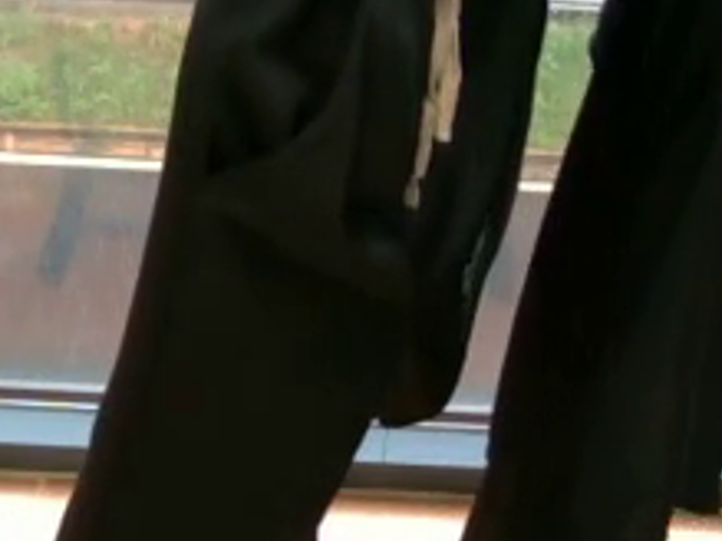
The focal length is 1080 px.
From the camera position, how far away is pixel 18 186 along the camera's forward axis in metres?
1.178

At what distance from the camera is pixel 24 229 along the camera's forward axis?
4.007ft

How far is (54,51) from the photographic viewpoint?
1.050 metres

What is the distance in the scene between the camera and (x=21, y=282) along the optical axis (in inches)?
50.41

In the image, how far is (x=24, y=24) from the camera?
102.8cm

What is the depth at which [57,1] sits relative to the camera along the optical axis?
1016 millimetres
